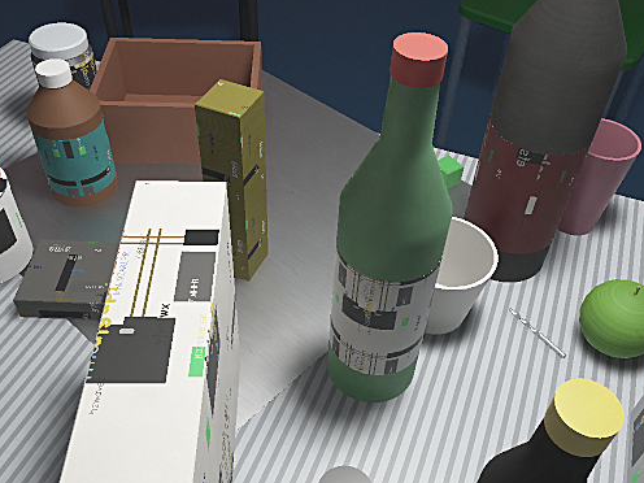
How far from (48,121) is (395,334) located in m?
0.389

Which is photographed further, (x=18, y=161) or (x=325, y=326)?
(x=18, y=161)

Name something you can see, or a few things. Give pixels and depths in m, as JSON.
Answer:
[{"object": "block", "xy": [451, 170], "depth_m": 0.743}, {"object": "cup", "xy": [600, 175], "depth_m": 0.648}, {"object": "bottle", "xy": [70, 138], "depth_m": 0.656}]

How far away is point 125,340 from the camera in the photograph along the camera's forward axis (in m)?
0.352

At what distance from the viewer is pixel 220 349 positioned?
413 millimetres

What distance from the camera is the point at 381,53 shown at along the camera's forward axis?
238.6cm

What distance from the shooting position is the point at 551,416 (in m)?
0.301

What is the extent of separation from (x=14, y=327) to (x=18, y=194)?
0.185 metres

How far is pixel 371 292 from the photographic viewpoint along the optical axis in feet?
1.528

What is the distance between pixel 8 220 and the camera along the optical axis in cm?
60.4

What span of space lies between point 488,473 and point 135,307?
0.211 meters

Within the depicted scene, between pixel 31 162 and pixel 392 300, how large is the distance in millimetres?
493

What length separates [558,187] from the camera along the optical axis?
0.581m

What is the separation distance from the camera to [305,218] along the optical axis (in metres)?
0.716

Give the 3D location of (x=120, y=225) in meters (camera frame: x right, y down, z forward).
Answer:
(-0.207, -0.016, 0.698)

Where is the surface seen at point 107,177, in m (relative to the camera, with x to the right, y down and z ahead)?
(-0.224, -0.067, 0.712)
